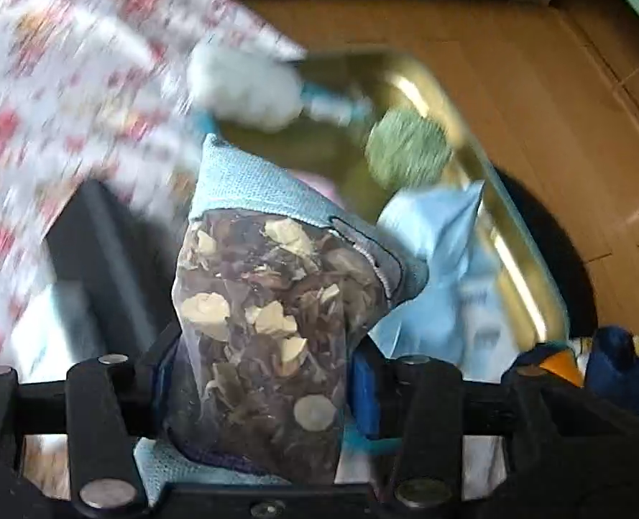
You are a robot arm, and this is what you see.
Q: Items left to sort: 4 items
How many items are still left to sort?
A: There are 4 items left to sort.
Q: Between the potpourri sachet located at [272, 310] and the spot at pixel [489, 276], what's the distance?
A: about 28.2 cm
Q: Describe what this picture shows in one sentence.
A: A black gripper holds a see-through pouch of dried brown and cream plant pieces with light blue fabric ends, above a gold tray of assorted items, with floral cloth and a wooden floor around it.
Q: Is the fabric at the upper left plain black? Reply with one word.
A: No
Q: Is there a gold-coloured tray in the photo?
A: Yes, there is a shiny gold-coloured tray behind the pouch.
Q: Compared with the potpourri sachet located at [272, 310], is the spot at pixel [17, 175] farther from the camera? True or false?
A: true
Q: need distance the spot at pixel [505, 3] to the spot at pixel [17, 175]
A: about 132.5 cm
